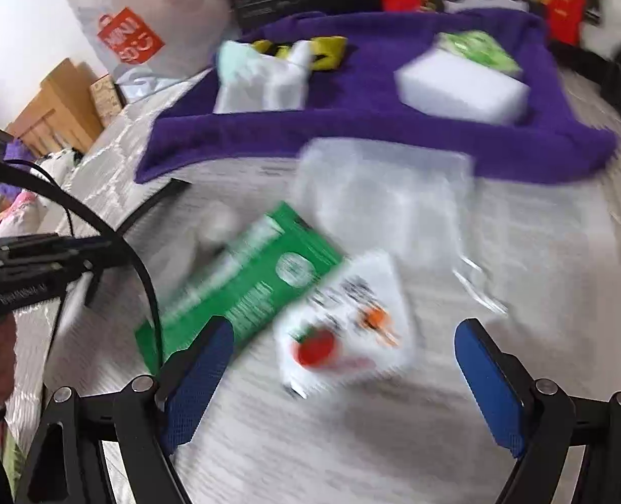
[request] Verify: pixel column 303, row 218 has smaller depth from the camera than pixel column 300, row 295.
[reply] No.
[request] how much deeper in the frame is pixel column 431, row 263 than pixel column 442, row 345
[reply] 2.2 centimetres.
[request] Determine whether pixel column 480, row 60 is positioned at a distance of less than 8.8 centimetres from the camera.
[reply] No.
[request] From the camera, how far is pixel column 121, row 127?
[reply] 38.6 centimetres.
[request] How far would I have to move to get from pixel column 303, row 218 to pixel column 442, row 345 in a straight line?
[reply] 10.8 centimetres.
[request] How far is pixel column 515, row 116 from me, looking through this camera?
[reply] 16.3 centimetres.
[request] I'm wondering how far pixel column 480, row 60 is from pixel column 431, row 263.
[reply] 18.1 centimetres.
